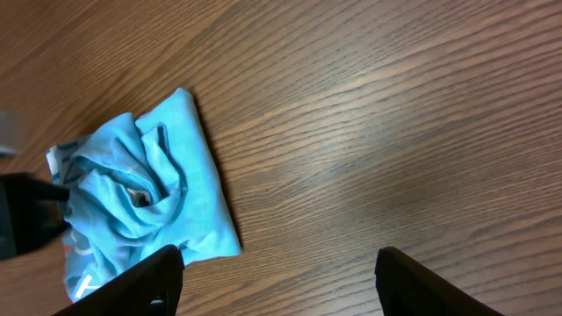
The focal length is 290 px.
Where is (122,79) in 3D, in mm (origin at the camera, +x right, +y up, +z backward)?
(-190, 94, -345)

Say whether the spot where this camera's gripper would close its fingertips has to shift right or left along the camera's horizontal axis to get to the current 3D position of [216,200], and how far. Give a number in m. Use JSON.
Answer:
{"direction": "left", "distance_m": 0.064}

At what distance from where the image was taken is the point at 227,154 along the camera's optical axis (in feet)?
1.016

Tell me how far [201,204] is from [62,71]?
10.77 inches

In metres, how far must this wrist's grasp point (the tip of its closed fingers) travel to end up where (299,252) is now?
0.209

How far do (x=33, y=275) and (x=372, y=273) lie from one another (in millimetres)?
486

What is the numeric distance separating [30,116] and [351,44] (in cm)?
44.4

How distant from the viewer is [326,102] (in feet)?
0.897

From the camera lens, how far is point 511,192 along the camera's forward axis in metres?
0.233

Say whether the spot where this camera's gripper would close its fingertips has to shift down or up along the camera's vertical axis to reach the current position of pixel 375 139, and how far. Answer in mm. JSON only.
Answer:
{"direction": "up", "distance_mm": 51}

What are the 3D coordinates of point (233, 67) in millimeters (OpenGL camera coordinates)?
(-48, 95, -300)

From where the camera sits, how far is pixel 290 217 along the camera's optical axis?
293 mm

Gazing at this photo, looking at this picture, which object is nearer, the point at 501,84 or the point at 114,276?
the point at 501,84

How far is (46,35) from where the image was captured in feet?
1.244

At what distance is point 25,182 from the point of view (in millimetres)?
231

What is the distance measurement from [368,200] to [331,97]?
10.3 centimetres

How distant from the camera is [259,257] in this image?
308mm

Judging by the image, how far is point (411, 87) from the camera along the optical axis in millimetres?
250

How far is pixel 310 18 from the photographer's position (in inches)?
10.71

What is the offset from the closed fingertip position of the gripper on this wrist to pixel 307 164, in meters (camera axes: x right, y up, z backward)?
(0.030, 0.027, -0.189)

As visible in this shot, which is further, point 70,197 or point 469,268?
point 70,197

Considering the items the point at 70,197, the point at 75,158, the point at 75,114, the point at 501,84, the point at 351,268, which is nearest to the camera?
the point at 501,84

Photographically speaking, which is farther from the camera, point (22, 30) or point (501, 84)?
point (22, 30)

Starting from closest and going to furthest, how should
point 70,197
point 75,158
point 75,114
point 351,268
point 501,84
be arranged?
1. point 501,84
2. point 351,268
3. point 70,197
4. point 75,158
5. point 75,114

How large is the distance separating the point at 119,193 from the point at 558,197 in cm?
40.0

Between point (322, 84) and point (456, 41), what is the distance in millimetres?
116

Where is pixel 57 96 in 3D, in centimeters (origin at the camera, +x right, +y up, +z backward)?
(-29.8, 8.1, -38.1)
